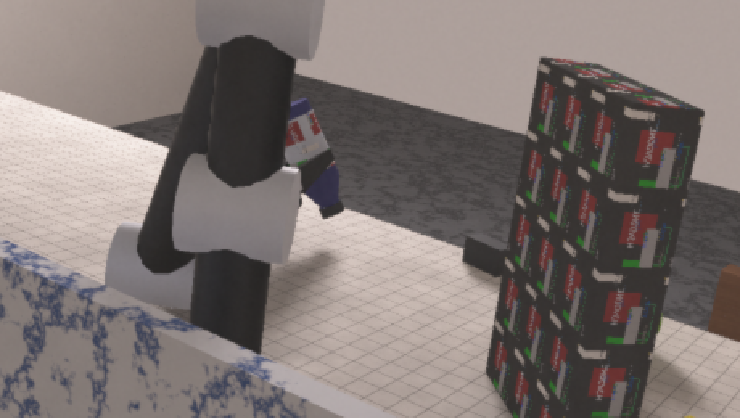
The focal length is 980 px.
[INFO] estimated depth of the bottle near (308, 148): 1.177 meters
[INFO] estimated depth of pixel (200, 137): 0.781 meters
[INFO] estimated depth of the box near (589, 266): 0.706 meters
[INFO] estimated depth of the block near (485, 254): 1.183 meters
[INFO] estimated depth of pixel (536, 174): 0.824 meters
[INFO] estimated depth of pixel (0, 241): 0.660 meters
